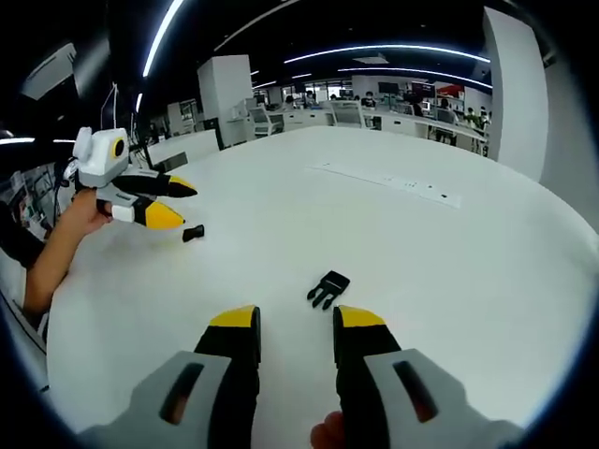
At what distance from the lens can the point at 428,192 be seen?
265 millimetres

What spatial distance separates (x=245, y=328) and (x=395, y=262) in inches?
5.41

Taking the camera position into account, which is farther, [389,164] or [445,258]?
[389,164]

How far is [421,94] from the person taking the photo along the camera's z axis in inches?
129.62

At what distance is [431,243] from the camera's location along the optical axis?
0.567ft

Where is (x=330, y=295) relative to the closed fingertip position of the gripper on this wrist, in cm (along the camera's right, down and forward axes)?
(1.3, -0.2, 1.2)

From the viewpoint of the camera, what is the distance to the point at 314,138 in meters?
0.634

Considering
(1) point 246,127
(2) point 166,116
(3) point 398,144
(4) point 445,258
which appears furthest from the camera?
(2) point 166,116

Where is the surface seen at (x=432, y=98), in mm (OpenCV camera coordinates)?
(3164, -2955, 3150)

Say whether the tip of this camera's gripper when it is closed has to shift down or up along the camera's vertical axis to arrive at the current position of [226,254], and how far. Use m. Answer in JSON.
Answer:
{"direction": "up", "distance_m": 0.023}

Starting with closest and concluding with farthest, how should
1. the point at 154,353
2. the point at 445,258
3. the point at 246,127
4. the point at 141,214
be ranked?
the point at 154,353 → the point at 445,258 → the point at 141,214 → the point at 246,127

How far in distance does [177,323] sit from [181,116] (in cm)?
622.9

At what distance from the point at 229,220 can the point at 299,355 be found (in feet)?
0.613

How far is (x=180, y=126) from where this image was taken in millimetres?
4457

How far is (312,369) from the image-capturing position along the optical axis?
0.096 m

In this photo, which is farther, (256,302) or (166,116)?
(166,116)

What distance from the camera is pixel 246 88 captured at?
399.2 cm

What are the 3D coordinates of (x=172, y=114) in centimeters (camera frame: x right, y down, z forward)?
(-361.6, -312.4, 415.8)

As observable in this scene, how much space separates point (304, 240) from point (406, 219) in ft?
0.413

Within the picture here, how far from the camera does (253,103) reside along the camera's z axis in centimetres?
350.3

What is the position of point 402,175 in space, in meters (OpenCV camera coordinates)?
(0.194, -0.090, 0.324)

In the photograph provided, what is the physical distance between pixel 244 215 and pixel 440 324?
24.3cm

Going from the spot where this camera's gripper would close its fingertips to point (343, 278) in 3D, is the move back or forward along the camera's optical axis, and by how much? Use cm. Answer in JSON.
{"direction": "forward", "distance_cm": 2.1}

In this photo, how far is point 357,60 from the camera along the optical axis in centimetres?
374.6

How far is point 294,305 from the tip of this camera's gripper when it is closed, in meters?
0.019

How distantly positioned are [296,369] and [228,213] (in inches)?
8.43

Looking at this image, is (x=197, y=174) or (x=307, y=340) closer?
(x=307, y=340)
